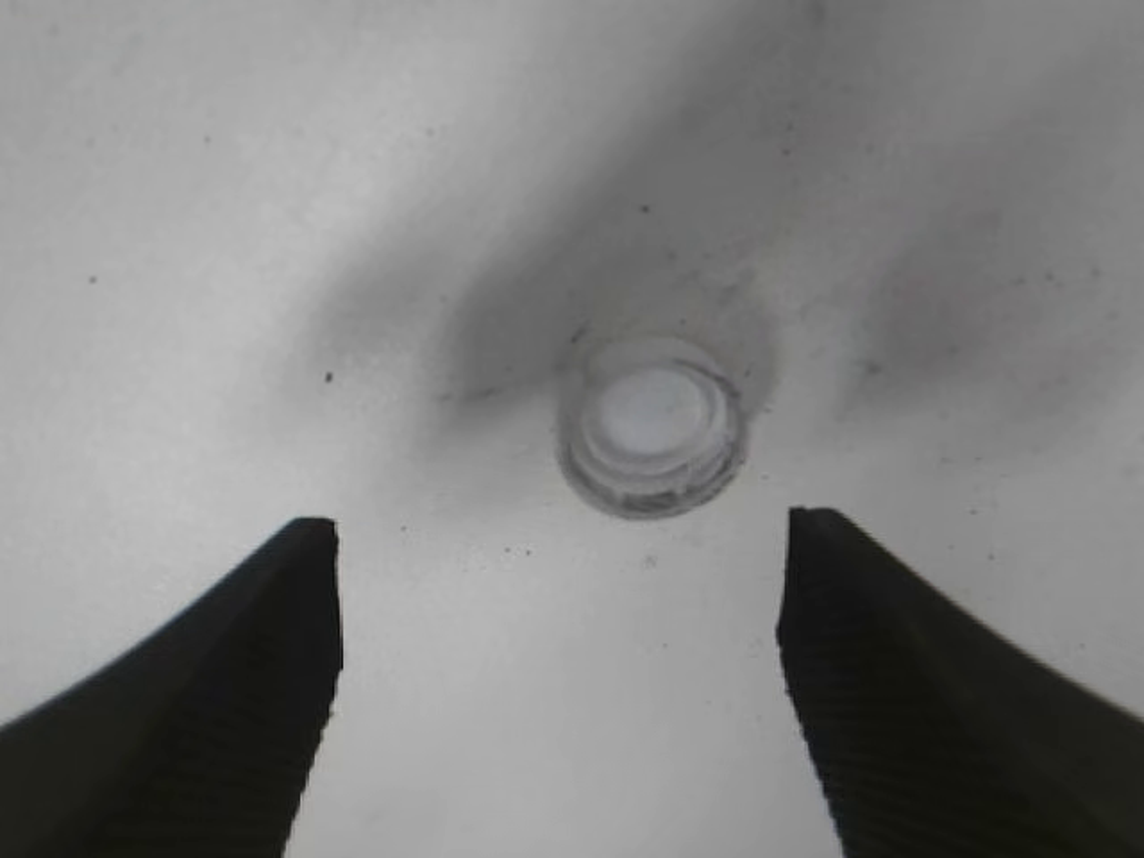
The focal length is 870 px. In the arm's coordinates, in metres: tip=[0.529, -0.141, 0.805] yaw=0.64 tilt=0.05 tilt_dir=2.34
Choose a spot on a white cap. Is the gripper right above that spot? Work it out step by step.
White cap: pixel (653, 428)
Spot straight below the gripper: (566, 481)
Error right in the image ≈ 0.014 m
Error up in the image ≈ 0.011 m
Image right, in the arm's axes = (cos(yaw), sin(yaw)) = (cos(0.64), sin(0.64)) = (0.802, 0.597)
Image up, in the arm's axes = (-sin(yaw), cos(yaw)) = (-0.597, 0.802)
Move = error right × image right + error up × image up = 0.014 × (0.802, 0.597) + 0.011 × (-0.597, 0.802) = (0.005, 0.017) m
Target = tip + move = (0.529, -0.141) + (0.005, 0.017) = (0.534, -0.124) m
Length of the move = √(0.005² + 0.017²) = 0.018 m
Lined up (within 0.02 m)? 0.018 < 0.02, so yes
